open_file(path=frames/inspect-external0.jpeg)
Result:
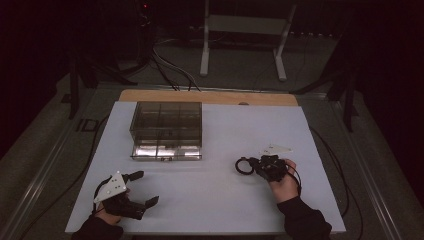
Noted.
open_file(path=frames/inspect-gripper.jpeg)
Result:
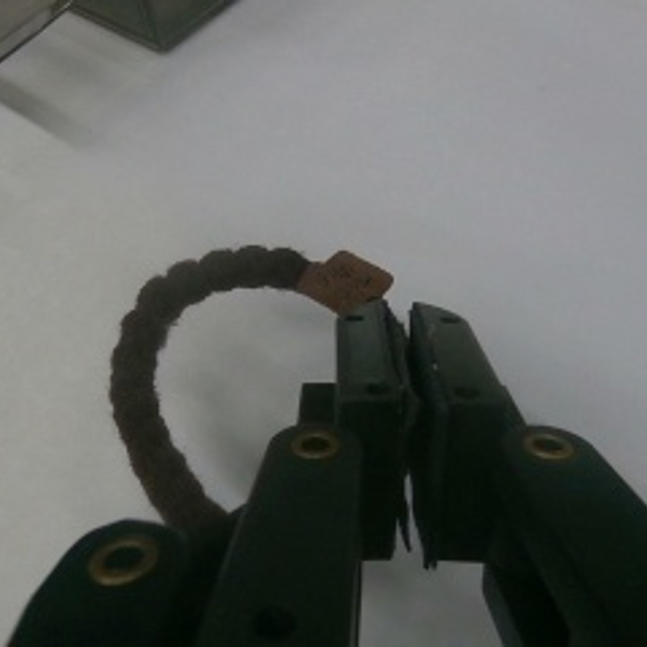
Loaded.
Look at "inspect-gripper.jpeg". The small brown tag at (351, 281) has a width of 1.5 centimetres.
